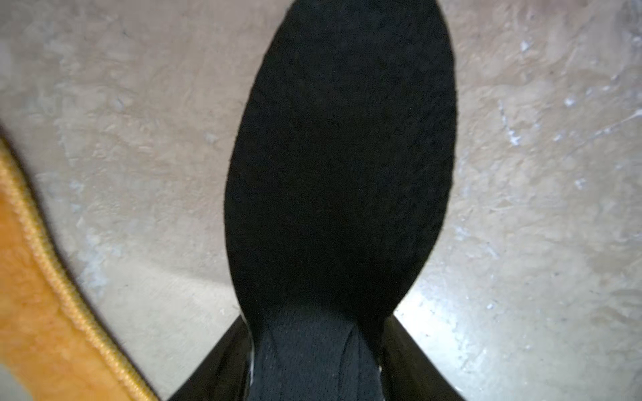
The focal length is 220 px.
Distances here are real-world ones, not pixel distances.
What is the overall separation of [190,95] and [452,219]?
120 millimetres

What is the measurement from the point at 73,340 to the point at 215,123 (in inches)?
4.86

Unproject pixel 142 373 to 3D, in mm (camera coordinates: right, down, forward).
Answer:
(-96, 90, 122)

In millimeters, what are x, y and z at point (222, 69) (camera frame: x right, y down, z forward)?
(-37, -46, 87)

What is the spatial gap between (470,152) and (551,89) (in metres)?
0.035

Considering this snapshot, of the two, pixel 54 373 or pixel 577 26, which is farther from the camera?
pixel 54 373

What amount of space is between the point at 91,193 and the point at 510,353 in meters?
0.212

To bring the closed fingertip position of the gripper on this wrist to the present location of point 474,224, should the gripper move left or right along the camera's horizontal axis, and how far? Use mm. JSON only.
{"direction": "right", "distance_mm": 69}

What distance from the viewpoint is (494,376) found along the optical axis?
11.7 centimetres

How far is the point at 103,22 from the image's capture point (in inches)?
3.32

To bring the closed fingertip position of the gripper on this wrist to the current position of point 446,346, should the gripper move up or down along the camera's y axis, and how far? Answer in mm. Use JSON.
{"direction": "down", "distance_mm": 20}

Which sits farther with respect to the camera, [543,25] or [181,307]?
[181,307]

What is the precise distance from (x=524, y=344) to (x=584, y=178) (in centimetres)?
7.9

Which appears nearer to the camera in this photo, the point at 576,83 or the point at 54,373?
the point at 576,83

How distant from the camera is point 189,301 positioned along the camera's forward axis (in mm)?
111

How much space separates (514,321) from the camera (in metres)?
0.109

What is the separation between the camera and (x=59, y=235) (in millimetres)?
104

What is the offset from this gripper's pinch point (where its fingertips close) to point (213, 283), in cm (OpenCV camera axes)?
(-5.1, -1.1, 1.3)

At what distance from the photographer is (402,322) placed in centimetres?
11.1

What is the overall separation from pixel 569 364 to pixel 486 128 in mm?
124

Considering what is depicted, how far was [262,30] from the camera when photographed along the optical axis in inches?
3.30

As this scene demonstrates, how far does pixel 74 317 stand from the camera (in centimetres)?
10.8

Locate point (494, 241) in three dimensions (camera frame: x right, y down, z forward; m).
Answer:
(0.078, 0.019, 0.100)

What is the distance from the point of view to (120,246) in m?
0.105

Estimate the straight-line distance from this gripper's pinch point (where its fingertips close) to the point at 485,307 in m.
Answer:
0.081
